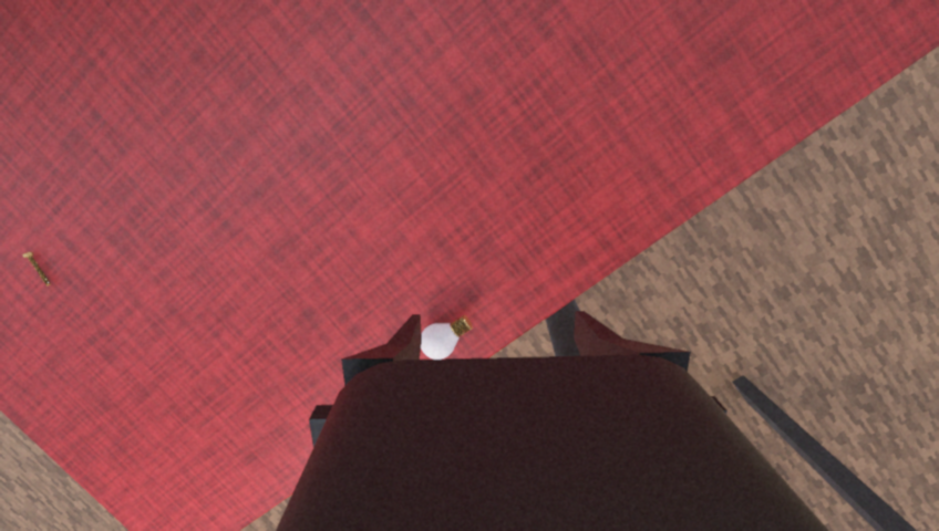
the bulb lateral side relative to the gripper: left
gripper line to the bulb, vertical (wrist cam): down 4.0 in
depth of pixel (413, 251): 14.4 in
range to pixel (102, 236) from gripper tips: 16.1 in
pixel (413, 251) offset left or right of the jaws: left 2.1 in
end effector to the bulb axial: 7.2 in
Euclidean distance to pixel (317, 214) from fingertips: 10.4 in
